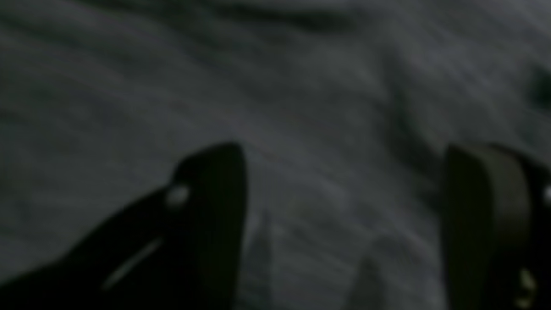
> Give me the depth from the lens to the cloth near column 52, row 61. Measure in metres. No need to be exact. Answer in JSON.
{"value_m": 0.15}
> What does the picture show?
A dark, blurry view of what looks like rumpled grey fabric, with two black gripper fingers reaching in from the bottom.
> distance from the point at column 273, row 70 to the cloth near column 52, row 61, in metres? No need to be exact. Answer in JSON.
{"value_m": 0.06}
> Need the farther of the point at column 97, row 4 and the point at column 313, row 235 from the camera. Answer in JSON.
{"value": "point at column 97, row 4"}
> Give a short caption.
Gripper over dark grey fabric
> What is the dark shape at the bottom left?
A black gripper finger
